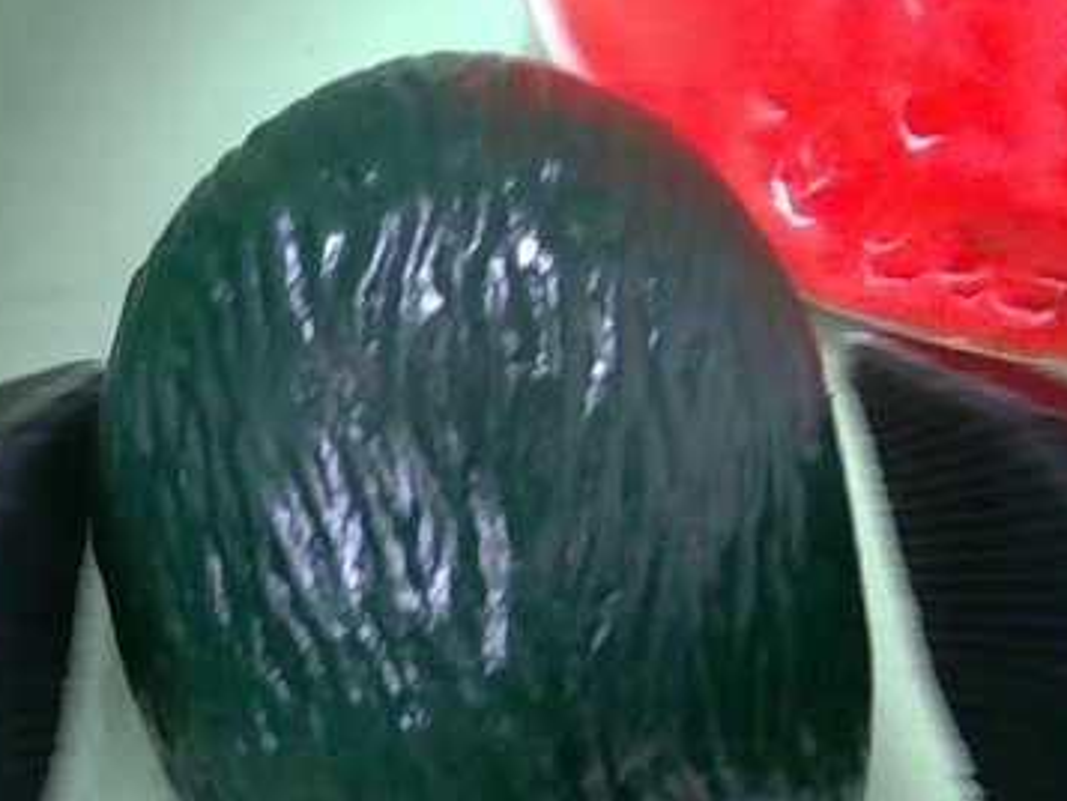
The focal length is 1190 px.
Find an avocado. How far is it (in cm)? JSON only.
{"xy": [476, 542], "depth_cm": 6.9}
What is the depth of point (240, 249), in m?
0.08
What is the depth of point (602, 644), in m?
0.07
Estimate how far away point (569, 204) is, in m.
0.08
